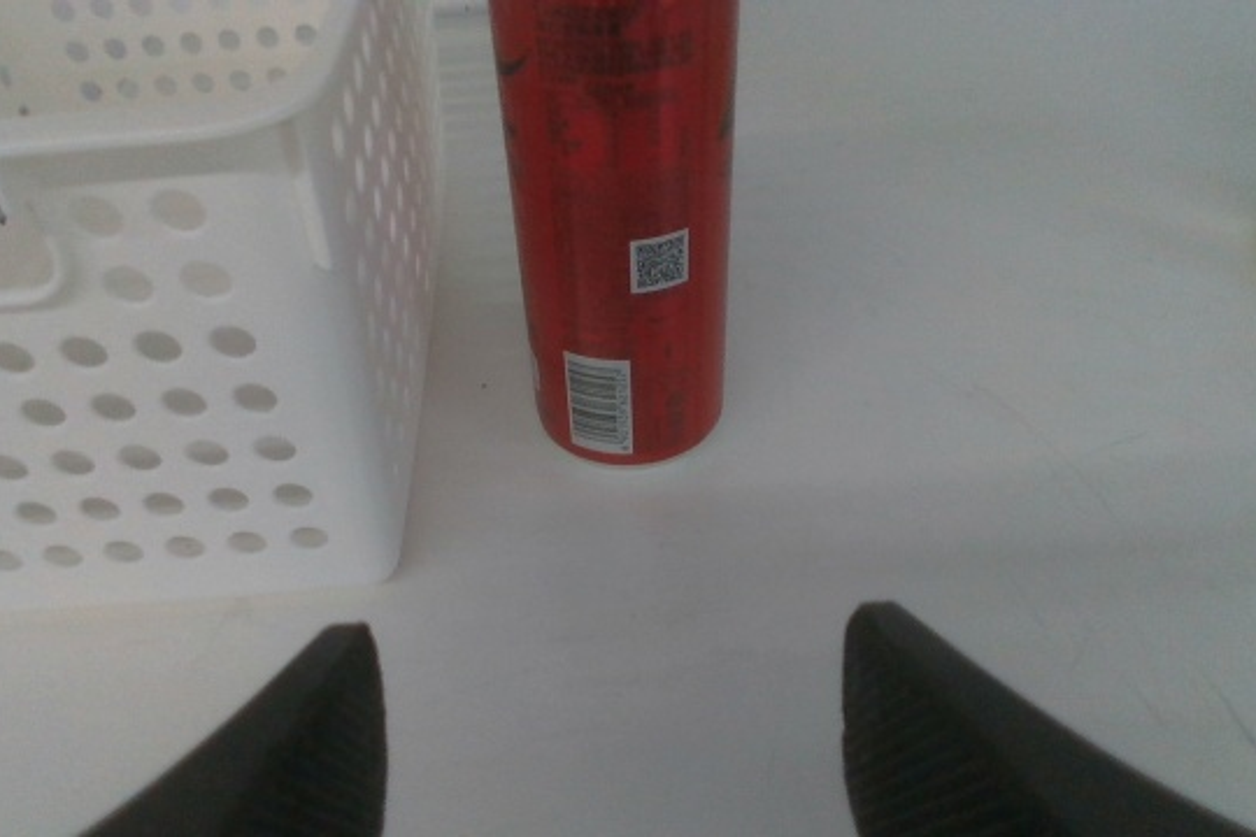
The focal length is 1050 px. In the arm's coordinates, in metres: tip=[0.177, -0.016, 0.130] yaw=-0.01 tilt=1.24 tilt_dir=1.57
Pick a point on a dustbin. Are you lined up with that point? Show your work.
Dustbin: pixel (368, 277)
Where the gripper would land if lowered straight down: below the image
Offset right in the image ≈ -0.054 m
Offset up in the image ≈ 0.135 m
Image right, in the arm's axes = (cos(yaw), sin(yaw)) = (cos(-0.01), sin(-0.01)) = (1.000, -0.010)
Image up, in the arm's axes = (-sin(yaw), cos(yaw)) = (0.010, 1.000)
Move = offset right * image right + offset up * image up = -0.054 * (1.000, -0.010) + 0.135 * (0.010, 1.000) = (-0.053, 0.136) m
Goal = tip + move = (0.177, -0.016) + (-0.053, 0.136) = (0.124, 0.120) m
Length of the move = sqrt((-0.053)^2 + 0.136^2) = 0.146 m
Lined up (within 0.02 m)? 0.146 >= 0.02, so no
